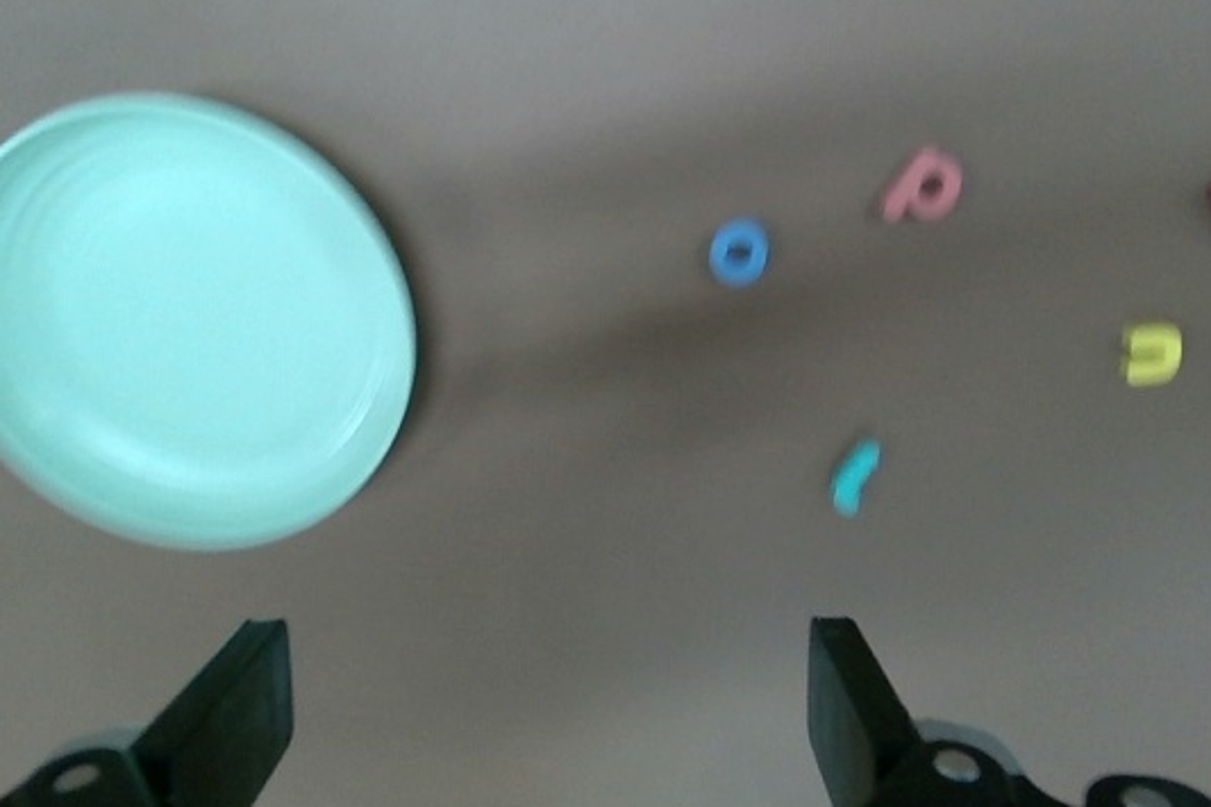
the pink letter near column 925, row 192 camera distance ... 0.377m
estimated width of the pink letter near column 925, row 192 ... 0.026m
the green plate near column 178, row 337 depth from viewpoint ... 0.388m
